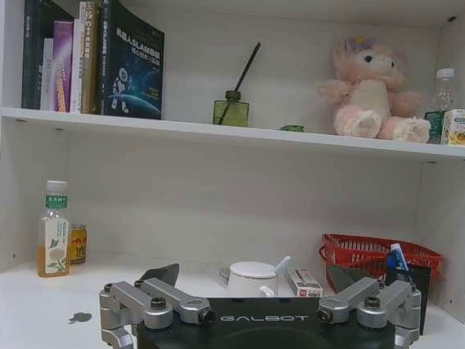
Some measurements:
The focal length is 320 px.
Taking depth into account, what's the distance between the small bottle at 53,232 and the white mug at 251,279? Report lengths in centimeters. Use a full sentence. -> distance from the small bottle at 53,232 to the white mug at 251,279 is roughly 43.1 centimeters
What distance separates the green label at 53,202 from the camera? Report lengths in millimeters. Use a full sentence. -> In camera coordinates, the green label at 53,202 has a depth of 660 millimeters.
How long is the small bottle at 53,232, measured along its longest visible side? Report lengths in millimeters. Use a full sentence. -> The true length of the small bottle at 53,232, not its pixel size, is 200 millimeters.
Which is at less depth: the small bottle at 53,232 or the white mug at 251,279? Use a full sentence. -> When the small bottle at 53,232 and the white mug at 251,279 are compared by distance to the camera, the closer is the white mug.
